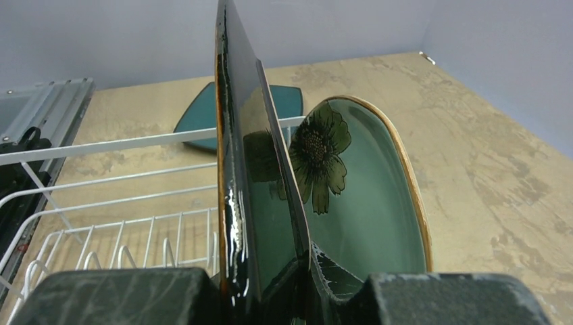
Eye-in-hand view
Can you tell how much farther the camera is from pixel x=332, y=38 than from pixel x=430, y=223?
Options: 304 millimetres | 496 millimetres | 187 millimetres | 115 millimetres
304 millimetres
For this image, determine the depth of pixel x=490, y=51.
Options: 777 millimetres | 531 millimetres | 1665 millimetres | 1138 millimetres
531 millimetres
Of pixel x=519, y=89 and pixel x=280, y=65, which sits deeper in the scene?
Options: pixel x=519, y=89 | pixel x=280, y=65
pixel x=280, y=65
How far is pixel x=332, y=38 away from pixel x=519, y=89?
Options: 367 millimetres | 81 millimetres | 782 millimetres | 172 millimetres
367 millimetres
